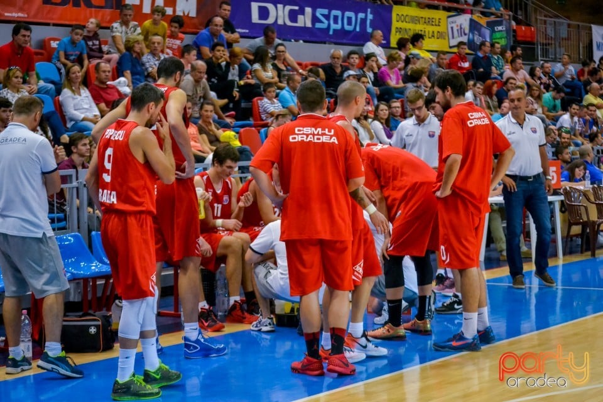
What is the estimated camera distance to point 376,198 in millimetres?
11857

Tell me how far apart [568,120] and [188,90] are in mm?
12256

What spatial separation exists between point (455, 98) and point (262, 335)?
2660mm

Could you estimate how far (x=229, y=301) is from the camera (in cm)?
1416

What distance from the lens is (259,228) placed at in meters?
14.9

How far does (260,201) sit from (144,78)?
8117 millimetres

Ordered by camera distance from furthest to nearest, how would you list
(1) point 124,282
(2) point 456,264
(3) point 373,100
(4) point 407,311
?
(3) point 373,100 > (4) point 407,311 > (2) point 456,264 > (1) point 124,282

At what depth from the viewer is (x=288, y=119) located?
1822 centimetres

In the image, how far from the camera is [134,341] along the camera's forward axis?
914 cm

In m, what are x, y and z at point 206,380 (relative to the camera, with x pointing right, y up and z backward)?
(-0.61, -1.16, -9.98)

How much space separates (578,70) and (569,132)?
1503 cm

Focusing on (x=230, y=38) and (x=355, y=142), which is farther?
(x=230, y=38)

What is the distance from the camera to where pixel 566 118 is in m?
31.1

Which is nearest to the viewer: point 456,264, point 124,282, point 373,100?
point 124,282

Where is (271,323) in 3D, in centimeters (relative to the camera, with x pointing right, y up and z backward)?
(-26, -103, -1298)

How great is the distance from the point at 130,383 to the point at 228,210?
5426mm

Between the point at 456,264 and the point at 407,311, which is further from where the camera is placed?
the point at 407,311

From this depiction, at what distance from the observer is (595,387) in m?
9.07

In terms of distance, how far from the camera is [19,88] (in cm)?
1783

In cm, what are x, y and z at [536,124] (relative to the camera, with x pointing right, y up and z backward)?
(252, 82, -1655)

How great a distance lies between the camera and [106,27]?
23.8m

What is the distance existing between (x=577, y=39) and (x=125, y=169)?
35461 mm

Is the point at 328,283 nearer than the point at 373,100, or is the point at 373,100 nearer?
the point at 328,283
